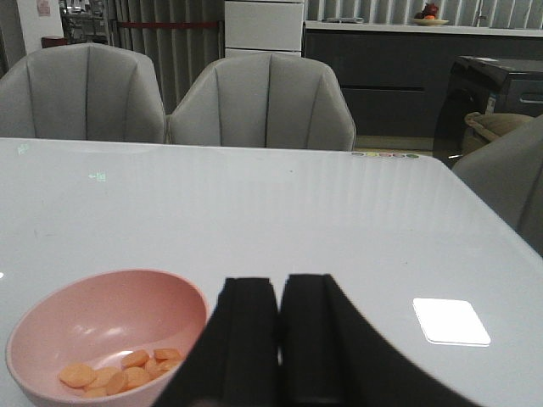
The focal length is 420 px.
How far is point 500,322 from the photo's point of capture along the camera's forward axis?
1.330 feet

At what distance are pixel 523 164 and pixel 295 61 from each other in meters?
0.634

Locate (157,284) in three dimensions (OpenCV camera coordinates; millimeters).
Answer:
(-97, 79, 364)

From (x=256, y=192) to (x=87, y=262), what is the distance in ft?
0.924

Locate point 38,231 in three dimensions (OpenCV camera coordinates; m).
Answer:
(-0.293, 0.049, 0.536)

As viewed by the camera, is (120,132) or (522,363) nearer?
(522,363)

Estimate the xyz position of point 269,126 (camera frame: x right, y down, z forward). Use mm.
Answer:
(1, -187, 1164)

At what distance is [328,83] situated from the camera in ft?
3.573

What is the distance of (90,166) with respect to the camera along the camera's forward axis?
0.755 meters

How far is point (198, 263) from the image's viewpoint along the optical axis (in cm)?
48.2

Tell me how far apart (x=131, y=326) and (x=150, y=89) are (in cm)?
85.3

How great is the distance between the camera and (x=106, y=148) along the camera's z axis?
85.2 cm

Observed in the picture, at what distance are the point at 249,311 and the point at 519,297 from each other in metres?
0.446

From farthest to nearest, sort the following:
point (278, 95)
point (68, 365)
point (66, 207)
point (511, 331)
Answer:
point (278, 95) > point (66, 207) > point (511, 331) > point (68, 365)

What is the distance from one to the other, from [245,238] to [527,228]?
1.802 ft

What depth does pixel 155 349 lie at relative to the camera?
343 millimetres

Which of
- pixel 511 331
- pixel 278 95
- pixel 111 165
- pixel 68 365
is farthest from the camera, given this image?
pixel 278 95

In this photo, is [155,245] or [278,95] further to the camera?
[278,95]

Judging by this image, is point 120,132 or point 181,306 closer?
point 181,306

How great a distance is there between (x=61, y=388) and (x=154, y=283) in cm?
10.1

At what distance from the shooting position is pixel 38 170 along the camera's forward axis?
0.734 m

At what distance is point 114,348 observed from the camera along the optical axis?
34.9 cm

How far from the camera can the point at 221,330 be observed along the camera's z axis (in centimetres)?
9.0
